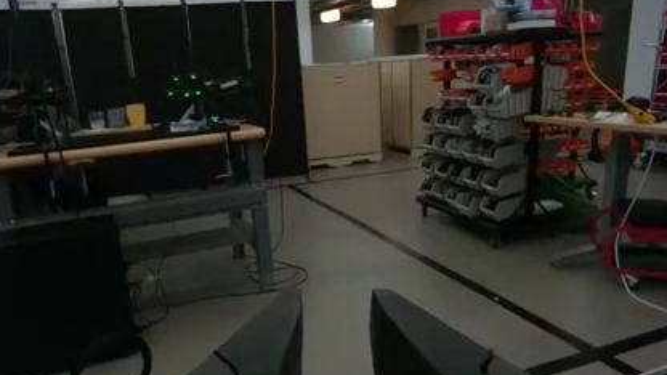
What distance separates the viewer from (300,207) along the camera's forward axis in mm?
4426

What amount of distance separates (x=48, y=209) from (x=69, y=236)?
0.324 m

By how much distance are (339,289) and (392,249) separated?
699mm

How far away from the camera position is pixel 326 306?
8.746 feet

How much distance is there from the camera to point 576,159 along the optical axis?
145.40 inches

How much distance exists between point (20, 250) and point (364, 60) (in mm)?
4142

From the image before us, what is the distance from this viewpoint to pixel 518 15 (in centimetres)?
347.7

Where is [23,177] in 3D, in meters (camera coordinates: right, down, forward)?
(-1.216, -0.042, 1.954)

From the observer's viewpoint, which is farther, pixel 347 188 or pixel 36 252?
pixel 347 188

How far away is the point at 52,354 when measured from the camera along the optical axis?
1.818 metres

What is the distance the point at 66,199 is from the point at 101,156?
305mm

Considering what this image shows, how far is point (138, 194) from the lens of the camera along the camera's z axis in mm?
2277

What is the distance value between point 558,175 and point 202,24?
8.683 ft

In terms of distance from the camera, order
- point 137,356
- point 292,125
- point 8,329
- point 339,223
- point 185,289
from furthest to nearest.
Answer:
point 292,125 → point 339,223 → point 185,289 → point 137,356 → point 8,329

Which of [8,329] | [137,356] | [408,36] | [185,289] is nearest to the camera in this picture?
[8,329]

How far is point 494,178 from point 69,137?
2.597 metres

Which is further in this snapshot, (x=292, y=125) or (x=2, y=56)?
(x=292, y=125)

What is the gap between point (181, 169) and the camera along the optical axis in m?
2.326

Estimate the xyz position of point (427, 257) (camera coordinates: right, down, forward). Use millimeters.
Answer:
(579, 441, 3273)

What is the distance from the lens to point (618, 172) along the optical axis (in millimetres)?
3011

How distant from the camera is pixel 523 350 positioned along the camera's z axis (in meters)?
2.229

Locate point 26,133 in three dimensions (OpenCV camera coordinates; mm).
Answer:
(-1221, -214, 1997)
